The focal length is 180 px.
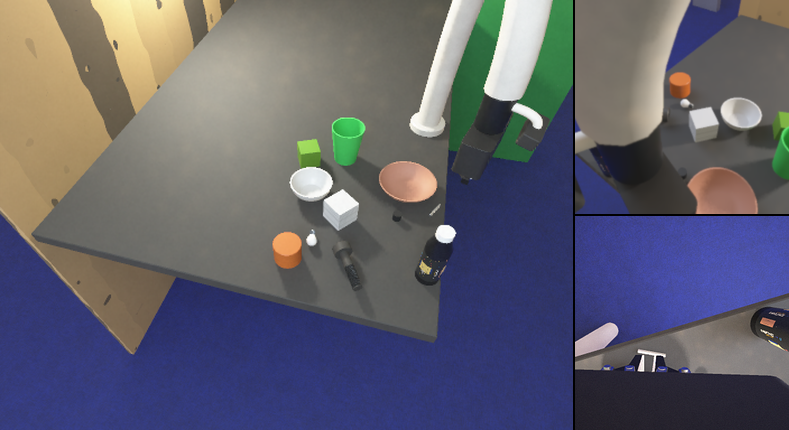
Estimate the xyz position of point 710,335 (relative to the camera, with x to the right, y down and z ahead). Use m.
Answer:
(0.041, 0.019, 0.276)

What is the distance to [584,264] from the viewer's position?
884mm

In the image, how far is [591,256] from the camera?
2.891ft

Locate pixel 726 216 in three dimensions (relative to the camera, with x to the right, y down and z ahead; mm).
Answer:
(208, -517, 924)

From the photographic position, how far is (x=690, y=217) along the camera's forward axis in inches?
35.67

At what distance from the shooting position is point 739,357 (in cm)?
28.7

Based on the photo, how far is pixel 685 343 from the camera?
27.4 cm

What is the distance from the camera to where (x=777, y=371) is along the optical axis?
298 millimetres

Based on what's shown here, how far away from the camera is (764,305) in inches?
10.90

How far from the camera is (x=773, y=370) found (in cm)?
29.7

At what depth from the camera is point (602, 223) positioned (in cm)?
86.1

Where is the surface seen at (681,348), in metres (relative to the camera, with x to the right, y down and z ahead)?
(-0.002, 0.039, 0.275)
